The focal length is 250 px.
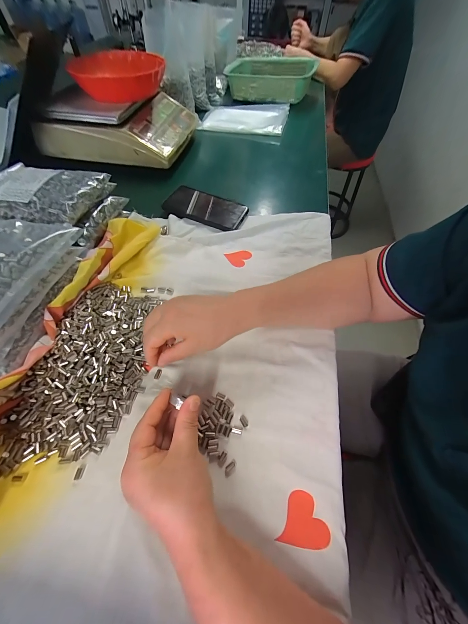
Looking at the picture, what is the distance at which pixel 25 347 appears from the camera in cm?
29.8

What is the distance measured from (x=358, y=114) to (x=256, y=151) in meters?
0.608

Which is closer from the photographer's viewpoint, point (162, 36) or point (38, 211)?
point (38, 211)

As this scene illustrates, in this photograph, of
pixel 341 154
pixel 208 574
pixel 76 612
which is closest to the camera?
pixel 208 574

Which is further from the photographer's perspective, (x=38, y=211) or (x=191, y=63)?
(x=191, y=63)

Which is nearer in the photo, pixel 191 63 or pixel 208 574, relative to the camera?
pixel 208 574

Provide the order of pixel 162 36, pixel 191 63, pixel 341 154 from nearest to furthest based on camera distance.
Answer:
pixel 162 36
pixel 191 63
pixel 341 154

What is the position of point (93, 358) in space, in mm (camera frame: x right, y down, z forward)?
(-173, 57, 302)

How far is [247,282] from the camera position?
1.314 ft

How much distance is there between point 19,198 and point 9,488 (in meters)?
0.360

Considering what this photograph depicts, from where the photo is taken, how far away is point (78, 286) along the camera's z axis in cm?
34.3

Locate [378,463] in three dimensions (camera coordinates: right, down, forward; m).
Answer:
(0.239, 0.251, 0.409)

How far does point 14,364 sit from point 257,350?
11.50 inches

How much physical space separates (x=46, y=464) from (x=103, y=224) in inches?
13.64

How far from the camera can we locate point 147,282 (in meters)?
0.392

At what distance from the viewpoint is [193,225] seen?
0.478 m

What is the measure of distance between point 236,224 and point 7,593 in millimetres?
514

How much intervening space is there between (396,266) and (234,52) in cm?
137.8

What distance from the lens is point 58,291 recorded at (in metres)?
0.337

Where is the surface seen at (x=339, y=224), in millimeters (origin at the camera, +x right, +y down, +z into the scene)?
(661, -553, 1547)

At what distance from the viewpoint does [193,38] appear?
70.6 cm

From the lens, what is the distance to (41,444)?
0.262 meters

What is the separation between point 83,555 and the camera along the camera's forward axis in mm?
216
